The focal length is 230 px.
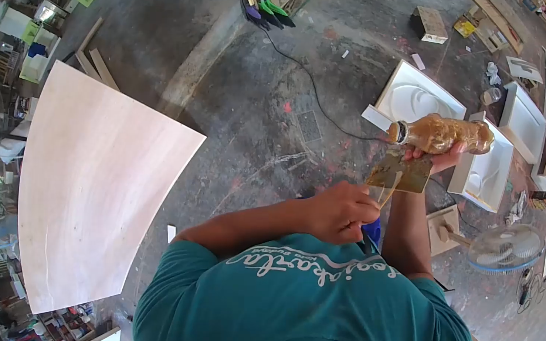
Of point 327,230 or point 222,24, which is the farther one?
point 222,24

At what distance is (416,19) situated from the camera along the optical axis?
1314mm

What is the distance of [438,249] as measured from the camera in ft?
3.948

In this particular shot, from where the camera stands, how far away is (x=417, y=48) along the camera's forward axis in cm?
133.7

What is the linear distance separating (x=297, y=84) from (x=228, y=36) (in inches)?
26.01

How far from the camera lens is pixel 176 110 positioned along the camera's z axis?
4.989ft

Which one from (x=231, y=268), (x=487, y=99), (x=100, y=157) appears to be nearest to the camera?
(x=231, y=268)

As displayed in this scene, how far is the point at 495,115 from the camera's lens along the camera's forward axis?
1092mm

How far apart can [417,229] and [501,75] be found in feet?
7.011

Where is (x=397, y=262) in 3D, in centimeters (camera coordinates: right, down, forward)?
(23.9, 18.5, 37.3)

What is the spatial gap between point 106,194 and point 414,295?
160.1cm

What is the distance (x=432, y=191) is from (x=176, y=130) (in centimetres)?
176.8

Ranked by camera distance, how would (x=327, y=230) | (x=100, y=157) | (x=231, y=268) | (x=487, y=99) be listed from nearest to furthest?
1. (x=231, y=268)
2. (x=327, y=230)
3. (x=100, y=157)
4. (x=487, y=99)

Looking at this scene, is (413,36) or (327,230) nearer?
(327,230)

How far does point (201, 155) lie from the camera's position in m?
1.608

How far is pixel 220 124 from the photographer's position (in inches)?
62.09

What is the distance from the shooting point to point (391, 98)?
1.333 m

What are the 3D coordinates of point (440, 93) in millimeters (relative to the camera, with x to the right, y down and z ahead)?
(1200, -570, 1251)

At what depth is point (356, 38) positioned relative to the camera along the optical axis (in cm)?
142.0

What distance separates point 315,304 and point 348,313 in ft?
0.128

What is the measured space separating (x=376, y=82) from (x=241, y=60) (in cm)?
101.1

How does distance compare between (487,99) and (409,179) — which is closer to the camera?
(409,179)

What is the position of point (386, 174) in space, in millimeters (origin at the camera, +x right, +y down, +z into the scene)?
(189, 6, 345)
